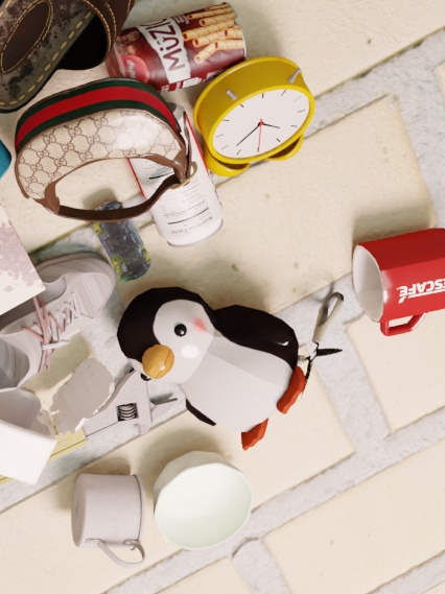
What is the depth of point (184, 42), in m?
0.86
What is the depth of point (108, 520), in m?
1.02
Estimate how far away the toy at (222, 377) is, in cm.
101.0
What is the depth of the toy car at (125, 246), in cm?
98.3
